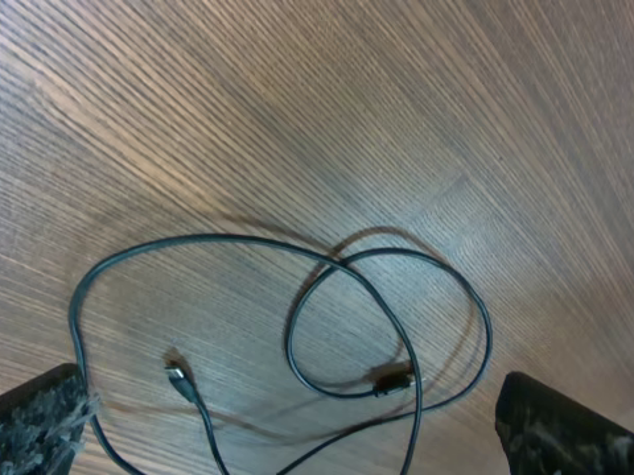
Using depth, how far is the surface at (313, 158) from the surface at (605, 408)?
40.8 cm
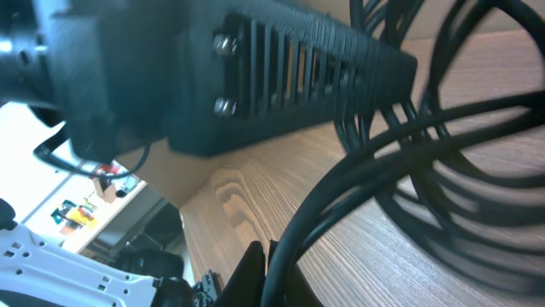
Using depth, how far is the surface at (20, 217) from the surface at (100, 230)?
83.7 cm
